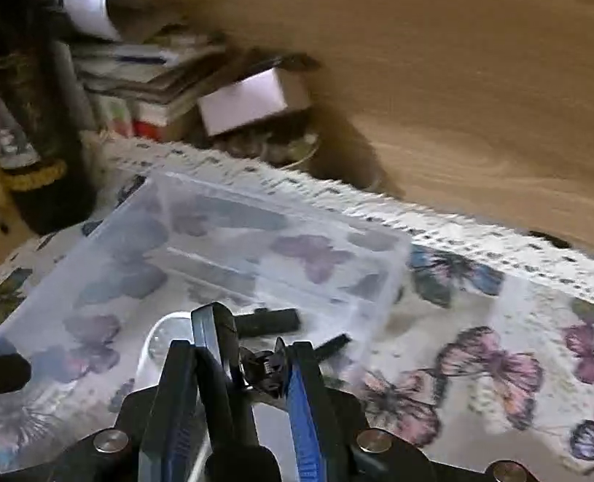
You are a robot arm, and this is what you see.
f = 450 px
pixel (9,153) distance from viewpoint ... 293mm
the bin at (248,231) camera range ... 304mm
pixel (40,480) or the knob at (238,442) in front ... Pixel (40,480)
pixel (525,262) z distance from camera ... 313mm
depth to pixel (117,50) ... 319mm
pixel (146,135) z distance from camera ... 345mm
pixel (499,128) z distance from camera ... 346mm
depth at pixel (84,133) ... 346mm
